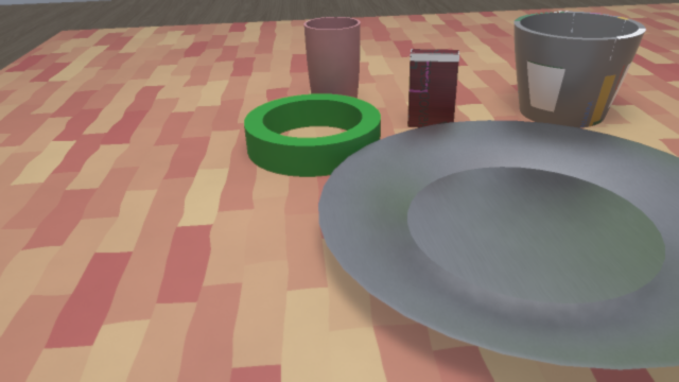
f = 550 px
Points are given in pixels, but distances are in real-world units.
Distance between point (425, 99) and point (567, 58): 0.108m
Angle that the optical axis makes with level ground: 30 degrees
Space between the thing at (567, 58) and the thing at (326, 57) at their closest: 0.125m
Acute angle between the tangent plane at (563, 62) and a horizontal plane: 80 degrees
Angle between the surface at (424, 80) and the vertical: 0 degrees
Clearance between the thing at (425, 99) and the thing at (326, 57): 0.050m
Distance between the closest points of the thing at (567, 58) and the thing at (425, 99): 0.051m
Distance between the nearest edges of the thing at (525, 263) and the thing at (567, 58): 0.033m
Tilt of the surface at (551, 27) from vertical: 9 degrees
